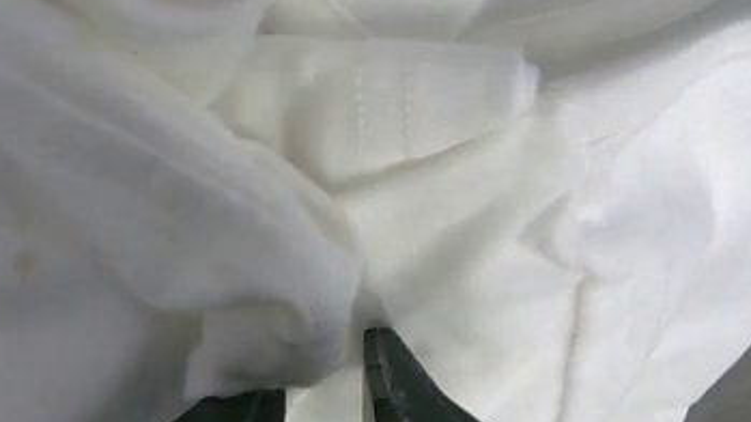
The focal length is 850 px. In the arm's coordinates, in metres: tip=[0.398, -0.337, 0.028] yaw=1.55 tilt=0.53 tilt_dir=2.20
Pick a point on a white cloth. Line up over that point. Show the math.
White cloth: pixel (207, 104)
Going straight down, the gripper lands at: (327, 332)
Error right in the picture ≈ -0.020 m
Error up in the picture ≈ 0.050 m
Picture right, in the arm's axes = (cos(yaw), sin(yaw)) = (cos(1.55), sin(1.55)) = (0.021, 1.000)
Picture up, in the arm's axes = (-sin(yaw), cos(yaw)) = (-1.000, 0.021)
Move = error right · picture right + error up · picture up = -0.020 · (0.021, 1.000) + 0.050 · (-1.000, 0.021) = (-0.050, -0.019) m
Goal = tip + move = (0.398, -0.337) + (-0.050, -0.019) = (0.348, -0.356) m
Length of the move = √((-0.050)² + (-0.019)²) = 0.053 m
Lined up already (within 0.02 m)? 0.053 ≥ 0.02, so no
